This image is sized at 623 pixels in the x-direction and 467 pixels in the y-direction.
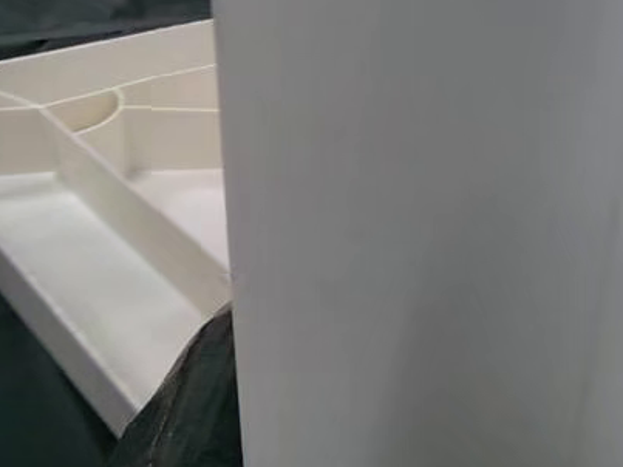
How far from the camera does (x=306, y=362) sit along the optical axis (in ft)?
0.177

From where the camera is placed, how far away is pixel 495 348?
0.051 meters

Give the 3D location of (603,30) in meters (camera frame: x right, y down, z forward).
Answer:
(0.021, -0.014, 0.043)

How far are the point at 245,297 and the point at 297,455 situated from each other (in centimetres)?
1.5

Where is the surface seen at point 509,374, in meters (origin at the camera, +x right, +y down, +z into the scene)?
(0.016, 0.012, 0.051)

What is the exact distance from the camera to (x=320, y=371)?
53mm

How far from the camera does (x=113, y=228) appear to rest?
0.247 m

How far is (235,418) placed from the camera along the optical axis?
0.063m

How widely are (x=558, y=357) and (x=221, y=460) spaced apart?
32 millimetres

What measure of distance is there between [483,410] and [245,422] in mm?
22

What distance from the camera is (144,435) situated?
0.066 m

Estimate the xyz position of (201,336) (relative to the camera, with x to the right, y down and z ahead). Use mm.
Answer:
(-13, 13, 77)

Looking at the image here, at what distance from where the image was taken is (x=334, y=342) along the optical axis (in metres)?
0.053

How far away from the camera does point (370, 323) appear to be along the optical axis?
0.052 metres

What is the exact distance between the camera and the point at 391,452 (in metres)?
0.053
